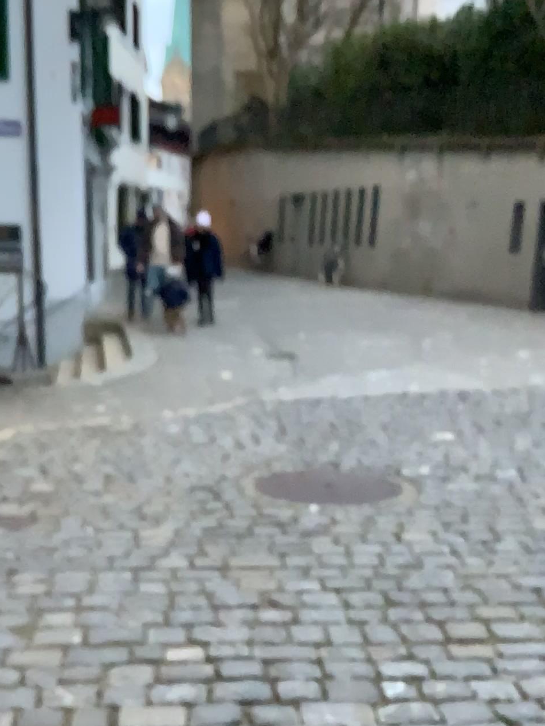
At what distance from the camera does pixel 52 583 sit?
10.9 feet

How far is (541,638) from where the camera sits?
2903 millimetres

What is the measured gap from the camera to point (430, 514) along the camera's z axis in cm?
429

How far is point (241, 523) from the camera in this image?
13.4 feet

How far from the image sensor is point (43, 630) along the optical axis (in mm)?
2929

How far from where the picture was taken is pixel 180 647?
112 inches

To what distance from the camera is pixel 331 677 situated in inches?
105

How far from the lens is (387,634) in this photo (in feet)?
9.69

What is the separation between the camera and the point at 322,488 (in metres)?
4.70
